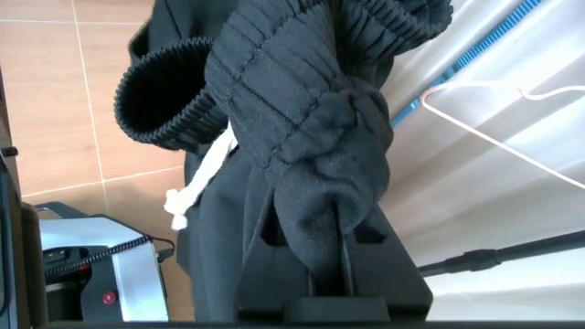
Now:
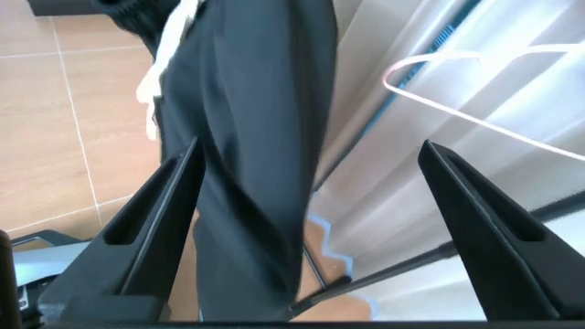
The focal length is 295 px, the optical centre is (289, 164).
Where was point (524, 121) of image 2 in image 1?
[541, 147]
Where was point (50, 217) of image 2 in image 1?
[57, 188]
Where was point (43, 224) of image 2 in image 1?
[50, 194]
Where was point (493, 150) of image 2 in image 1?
[506, 171]
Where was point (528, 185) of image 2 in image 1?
[536, 210]
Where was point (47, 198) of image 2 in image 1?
[54, 169]
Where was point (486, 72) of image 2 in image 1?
[509, 95]
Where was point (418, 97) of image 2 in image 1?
[437, 110]
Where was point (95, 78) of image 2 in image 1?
[110, 52]
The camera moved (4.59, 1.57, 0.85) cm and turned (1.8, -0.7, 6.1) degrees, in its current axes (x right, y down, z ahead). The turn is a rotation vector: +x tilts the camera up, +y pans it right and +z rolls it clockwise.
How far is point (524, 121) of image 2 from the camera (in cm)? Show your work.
Match in image 1: (541, 147)
Lens distortion: small
Without the rotation = (541, 147) rotated by (-1.8, 0.7, -6.1) degrees = (544, 129)
Parallax in x = 544 - 524 = 20 px
Pixels from centre = 544 - 289 = 255 px
Depth = (focal length × move right - pixels from centre × move ahead) / parallax = (295 × 4.59 - 255 × 0.85) / 20 = (1354.05 - 216.75) / 20 = 1137.3 / 20 = 56.9 cm
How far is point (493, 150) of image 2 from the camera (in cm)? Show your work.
Match in image 1: (506, 171)
Lens distortion: small
Without the rotation = (506, 171) rotated by (-1.8, 0.7, -6.1) degrees = (512, 157)
Parallax in x = 512 - 493 = 19 px
Pixels from centre = 512 - 289 = 223 px
Depth = (focal length × move right - pixels from centre × move ahead) / parallax = (295 × 4.59 - 223 × 0.85) / 19 = (1354.05 - 189.55) / 19 = 1164.5 / 19 = 61.3 cm
